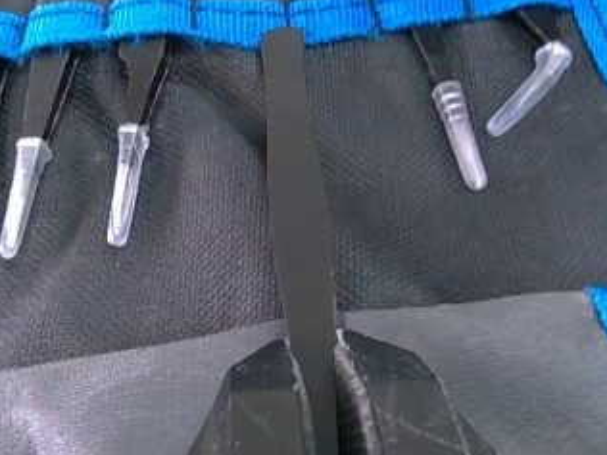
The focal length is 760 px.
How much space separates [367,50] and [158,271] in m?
0.065

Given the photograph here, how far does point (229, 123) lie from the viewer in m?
0.142

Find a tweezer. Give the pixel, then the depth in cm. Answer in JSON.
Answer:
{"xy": [294, 192], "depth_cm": 12.3}

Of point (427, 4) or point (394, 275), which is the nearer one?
point (394, 275)

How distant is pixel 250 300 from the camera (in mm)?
118

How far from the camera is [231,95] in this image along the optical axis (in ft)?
0.484

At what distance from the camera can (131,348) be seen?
0.115 m

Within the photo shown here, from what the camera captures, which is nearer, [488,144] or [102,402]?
[102,402]

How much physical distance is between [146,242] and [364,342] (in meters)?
0.048

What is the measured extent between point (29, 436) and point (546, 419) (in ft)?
0.241

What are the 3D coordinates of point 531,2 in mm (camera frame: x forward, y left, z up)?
(159, -45, 45)

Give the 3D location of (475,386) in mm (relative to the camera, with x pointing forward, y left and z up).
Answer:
(109, -25, -23)

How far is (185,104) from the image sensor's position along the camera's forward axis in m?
0.146

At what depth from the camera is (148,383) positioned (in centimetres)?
10.9

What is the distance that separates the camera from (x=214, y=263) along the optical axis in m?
0.123

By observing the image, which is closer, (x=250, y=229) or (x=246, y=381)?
(x=246, y=381)

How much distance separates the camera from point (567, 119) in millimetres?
143

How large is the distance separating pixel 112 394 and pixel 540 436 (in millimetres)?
61
